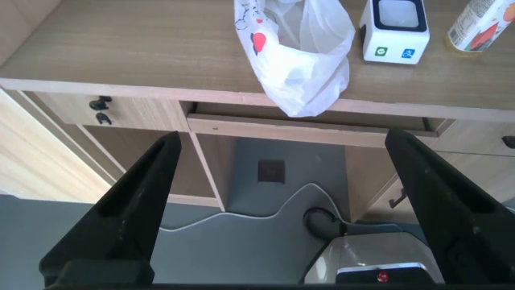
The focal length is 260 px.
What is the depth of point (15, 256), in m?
1.019
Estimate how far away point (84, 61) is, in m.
0.489
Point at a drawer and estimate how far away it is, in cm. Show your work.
Position in the image: (134, 113)
Opposite edges: (48, 107), (184, 115)
Apparent size = √((184 - 48)² + (115 - 107)²) = 136 px
Real size ≈ 29.4 cm
Distance = focal length × real size / apparent size = 260 × 29.4 / 136 = 56.2 cm
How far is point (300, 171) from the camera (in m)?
1.175
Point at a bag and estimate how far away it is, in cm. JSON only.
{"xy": [295, 32], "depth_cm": 48.8}
